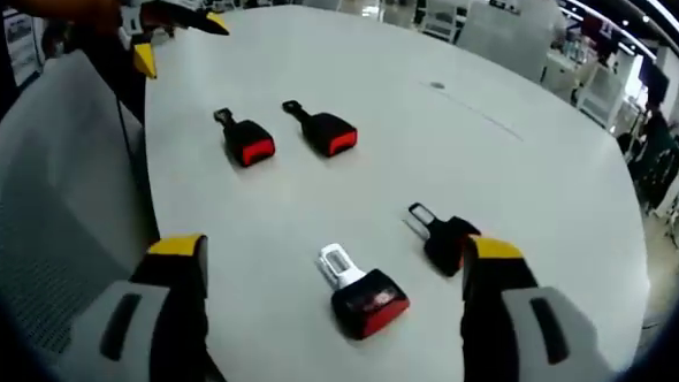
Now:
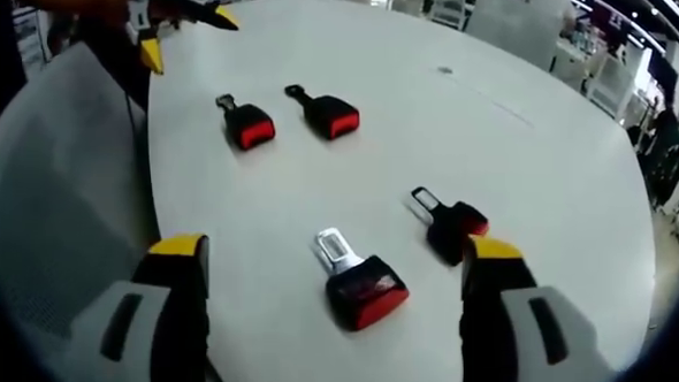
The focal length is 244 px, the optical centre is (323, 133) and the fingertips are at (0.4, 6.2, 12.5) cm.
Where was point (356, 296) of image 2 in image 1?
[361, 308]
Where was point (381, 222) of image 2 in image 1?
[380, 237]
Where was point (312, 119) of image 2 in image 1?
[310, 135]
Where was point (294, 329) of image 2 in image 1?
[301, 340]
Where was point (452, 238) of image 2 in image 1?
[449, 251]
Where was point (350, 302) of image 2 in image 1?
[355, 313]
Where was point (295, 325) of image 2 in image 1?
[300, 336]
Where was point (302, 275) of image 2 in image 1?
[306, 290]
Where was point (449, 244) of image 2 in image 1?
[445, 257]
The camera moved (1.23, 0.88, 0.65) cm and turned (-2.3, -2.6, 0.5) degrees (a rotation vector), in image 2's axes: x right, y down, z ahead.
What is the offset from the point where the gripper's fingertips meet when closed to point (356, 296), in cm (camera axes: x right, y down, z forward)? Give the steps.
In image 1: (361, 308)
Lens distortion: too large to triangulate
Estimated depth ≈ 13.6 cm
Right of the camera ≈ 2.2 cm
Down from the camera ≈ 10.9 cm
From the fingertips = (right, down, depth) - fingertips = (2.2, 10.9, 13.6) - (0.4, 6.2, 12.5) = (1.8, 4.7, 1.1) cm
Between the fingers? no
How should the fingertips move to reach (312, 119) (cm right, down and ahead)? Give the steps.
In image 1: (310, 135)
Lens distortion: small
Corrected for the turn = (310, 135) rotated by (2.3, 2.6, -0.5) degrees = (321, 125)
Parallax in x = 321 - 312 = 9 px, too small to triangulate
Estimated depth ≈ 32.2 cm
Right of the camera = (x - centre x) · depth / focal length = (312 - 323) · 32.2 / 244 = -1.5 cm
Down from the camera = (y - centre y) · depth / focal length = (119 - 133) · 32.2 / 244 = -1.8 cm
From the fingertips = (right, down, depth) - fingertips = (-1.5, -1.8, 32.2) - (0.4, 6.2, 12.5) = (-1.9, -8.0, 19.7) cm
Between the fingers? no
